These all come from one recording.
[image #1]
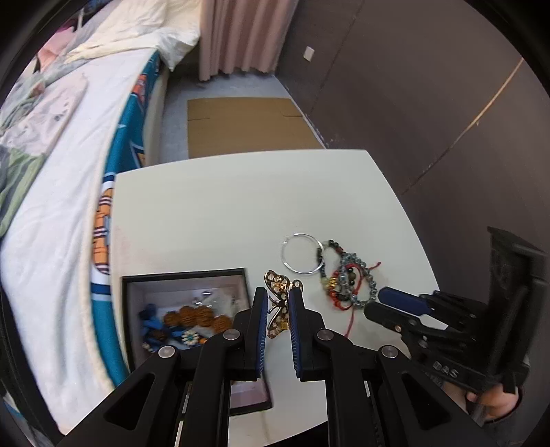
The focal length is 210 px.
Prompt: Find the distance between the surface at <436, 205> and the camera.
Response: About 54.3 centimetres

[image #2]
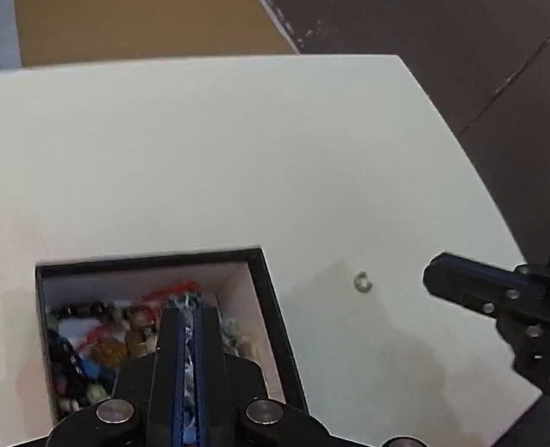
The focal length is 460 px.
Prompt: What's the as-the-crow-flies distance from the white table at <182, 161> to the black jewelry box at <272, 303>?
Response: About 12.8 centimetres

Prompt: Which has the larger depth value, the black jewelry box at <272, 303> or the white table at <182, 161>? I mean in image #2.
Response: The white table

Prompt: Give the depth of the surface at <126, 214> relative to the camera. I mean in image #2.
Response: About 25.9 centimetres

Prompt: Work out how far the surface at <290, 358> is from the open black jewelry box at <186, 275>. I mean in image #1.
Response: About 13.3 centimetres

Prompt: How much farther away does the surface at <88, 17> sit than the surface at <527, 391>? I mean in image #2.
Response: About 60.5 centimetres

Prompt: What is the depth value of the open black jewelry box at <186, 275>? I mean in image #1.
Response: About 15.3 centimetres

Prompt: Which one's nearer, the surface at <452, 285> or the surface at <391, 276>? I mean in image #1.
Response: The surface at <391, 276>

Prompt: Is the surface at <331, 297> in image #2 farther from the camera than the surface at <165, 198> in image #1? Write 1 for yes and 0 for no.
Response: 1

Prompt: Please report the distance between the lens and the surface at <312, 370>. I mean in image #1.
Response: About 6.4 centimetres

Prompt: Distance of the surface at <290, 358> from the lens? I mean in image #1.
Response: About 19.2 centimetres

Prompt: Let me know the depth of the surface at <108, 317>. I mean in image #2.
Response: About 21.0 centimetres

